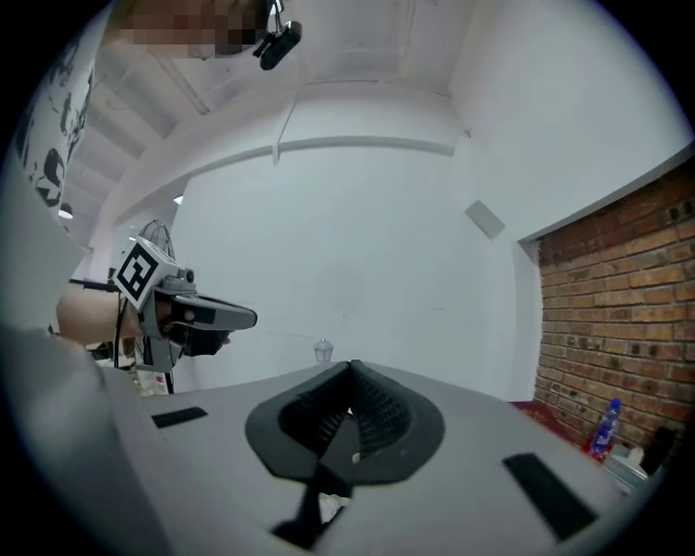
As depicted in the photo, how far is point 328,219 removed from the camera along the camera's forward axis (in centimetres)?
100.3

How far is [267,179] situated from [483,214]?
155.8cm

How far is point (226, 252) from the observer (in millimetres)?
1054

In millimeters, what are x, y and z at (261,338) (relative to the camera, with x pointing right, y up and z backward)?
(-552, -378, -944)

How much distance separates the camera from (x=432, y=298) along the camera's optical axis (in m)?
0.888

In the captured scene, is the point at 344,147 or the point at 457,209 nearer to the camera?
the point at 457,209

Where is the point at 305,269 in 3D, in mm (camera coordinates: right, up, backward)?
(-255, 55, -974)

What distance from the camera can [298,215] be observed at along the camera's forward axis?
3.376 ft

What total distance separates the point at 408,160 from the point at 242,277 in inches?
57.41

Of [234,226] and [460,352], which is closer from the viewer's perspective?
[460,352]

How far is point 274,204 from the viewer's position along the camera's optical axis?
1.062 meters

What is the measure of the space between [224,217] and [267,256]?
595 millimetres

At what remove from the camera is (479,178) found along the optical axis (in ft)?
2.654

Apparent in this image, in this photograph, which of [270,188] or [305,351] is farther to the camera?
[270,188]

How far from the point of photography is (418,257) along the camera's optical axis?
92.5 cm

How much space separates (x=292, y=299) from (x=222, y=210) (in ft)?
3.318

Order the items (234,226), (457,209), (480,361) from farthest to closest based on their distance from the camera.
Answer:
1. (234,226)
2. (457,209)
3. (480,361)

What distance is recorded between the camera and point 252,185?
3.655 feet

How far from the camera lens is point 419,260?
0.923m

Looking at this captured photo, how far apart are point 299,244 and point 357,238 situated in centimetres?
36.9

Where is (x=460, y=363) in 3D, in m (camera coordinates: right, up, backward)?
(0.687, -0.512, -0.819)

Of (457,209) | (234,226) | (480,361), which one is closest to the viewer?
(480,361)

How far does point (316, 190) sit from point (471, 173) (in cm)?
107.3
